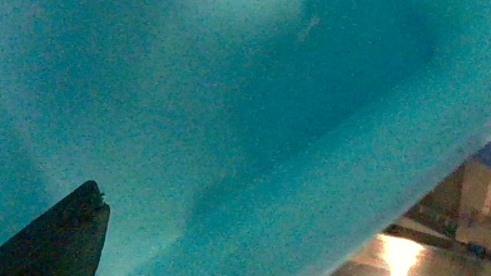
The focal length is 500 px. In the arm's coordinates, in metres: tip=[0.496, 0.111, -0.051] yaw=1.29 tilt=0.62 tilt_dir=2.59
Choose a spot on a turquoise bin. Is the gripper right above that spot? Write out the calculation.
Turquoise bin: at (248, 1)
Where the gripper would land: (247, 162)
Offset right in the picture ≈ 0.000 m
Offset up in the picture ≈ 0.064 m
Picture right, in the arm's axes = (cos(yaw), sin(yaw)) = (cos(1.29), sin(1.29)) = (0.277, 0.961)
Picture up, in the arm's axes = (-sin(yaw), cos(yaw)) = (-0.961, 0.277)
Move = offset right × picture right + offset up × picture up = 0.000 × (0.277, 0.961) + 0.064 × (-0.961, 0.277) = (-0.062, 0.018) m
New position = tip + move = (0.496, 0.111) + (-0.062, 0.018) = (0.434, 0.129) m
Distance to move = √((-0.062)² + 0.018²) = 0.065 m
Lined up (within 0.02 m)? 0.065 ≥ 0.02, so no
